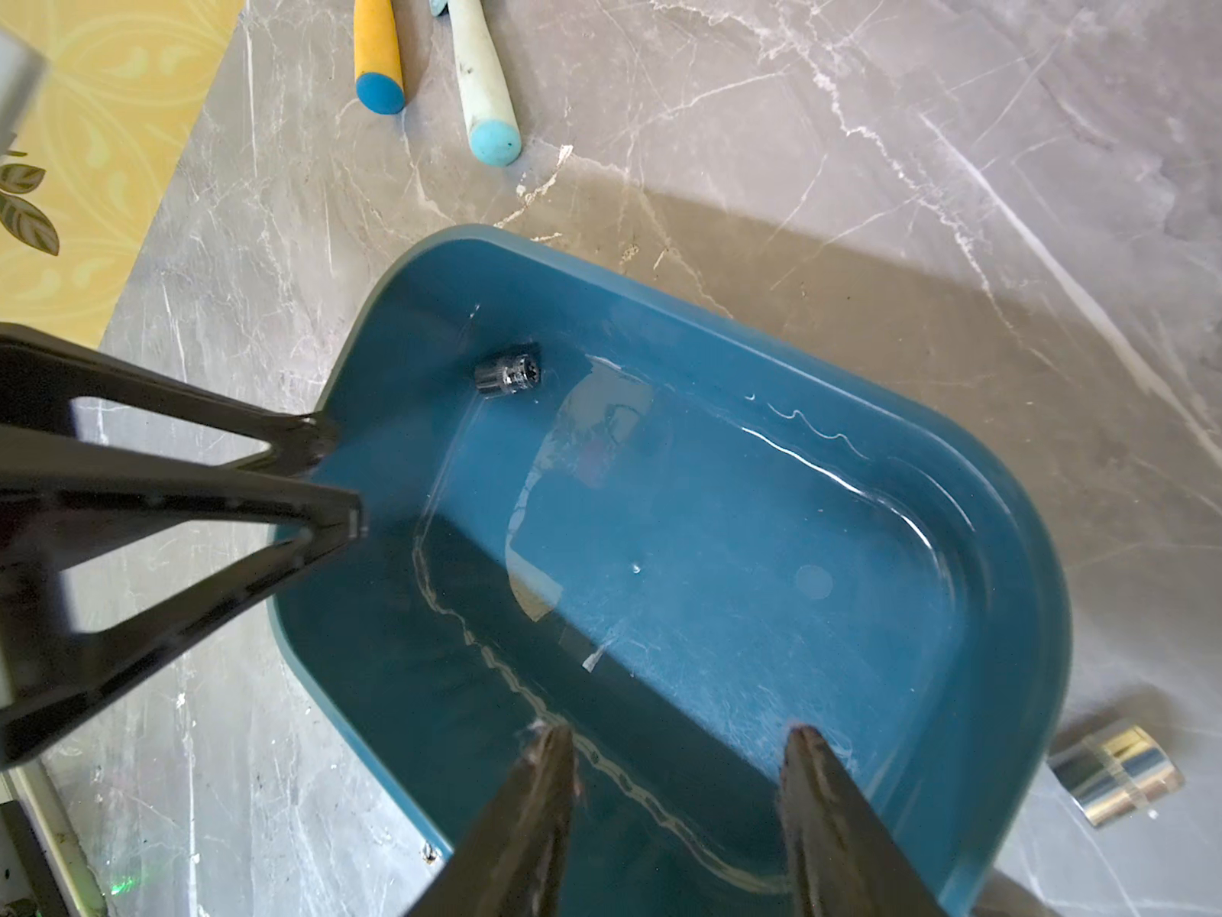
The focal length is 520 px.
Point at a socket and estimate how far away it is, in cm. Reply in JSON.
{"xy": [508, 373], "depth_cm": 22.9}
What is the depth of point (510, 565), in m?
0.231
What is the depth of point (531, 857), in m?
0.074
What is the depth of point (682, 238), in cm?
22.7
